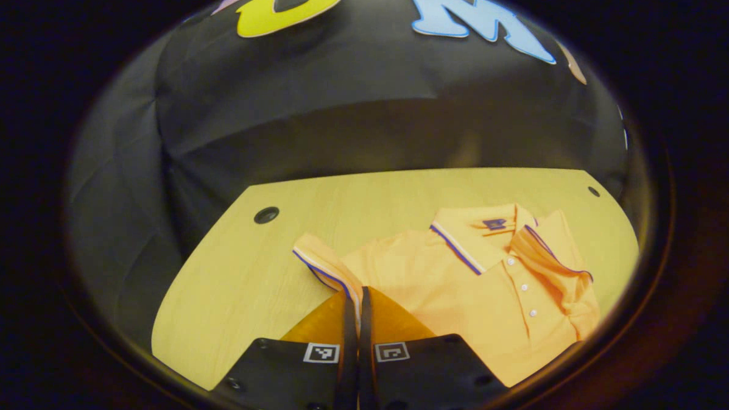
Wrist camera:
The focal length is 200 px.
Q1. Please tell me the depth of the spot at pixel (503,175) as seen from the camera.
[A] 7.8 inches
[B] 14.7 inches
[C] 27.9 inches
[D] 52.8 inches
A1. [B] 14.7 inches

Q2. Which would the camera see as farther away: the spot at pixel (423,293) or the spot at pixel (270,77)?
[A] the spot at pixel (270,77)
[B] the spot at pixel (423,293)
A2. [A] the spot at pixel (270,77)

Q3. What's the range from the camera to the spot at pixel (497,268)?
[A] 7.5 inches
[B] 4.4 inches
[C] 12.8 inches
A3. [A] 7.5 inches

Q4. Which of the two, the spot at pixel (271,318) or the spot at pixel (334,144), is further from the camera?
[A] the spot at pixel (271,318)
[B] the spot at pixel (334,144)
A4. [B] the spot at pixel (334,144)

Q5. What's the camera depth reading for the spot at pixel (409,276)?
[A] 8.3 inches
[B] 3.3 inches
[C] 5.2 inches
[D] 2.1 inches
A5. [A] 8.3 inches

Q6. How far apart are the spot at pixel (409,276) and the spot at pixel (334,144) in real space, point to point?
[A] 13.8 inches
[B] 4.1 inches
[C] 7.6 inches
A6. [A] 13.8 inches

